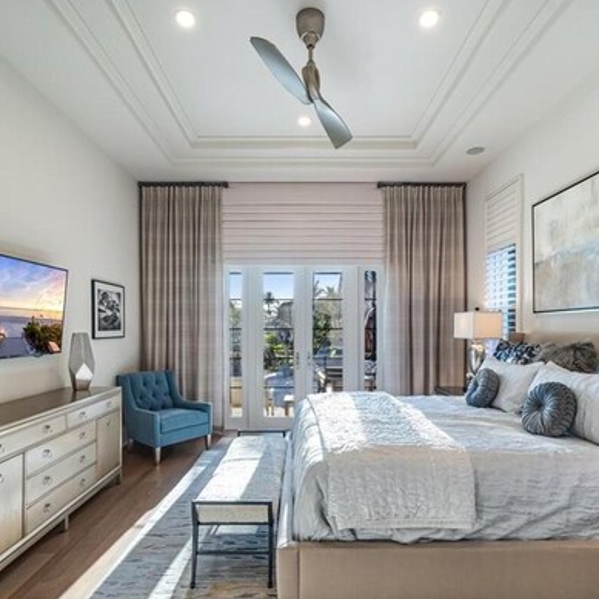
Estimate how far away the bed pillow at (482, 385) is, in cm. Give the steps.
Edge pixels: (491, 368), (474, 407)
Physical size: about 31.2 cm
Apparent size = sqrt((491 - 474)^2 + (407 - 368)^2) = 43 px
Focal length: about 430 px
Distance = focal length * physical size / apparent size = 430 * 31.2 / 43 = 312.0 cm
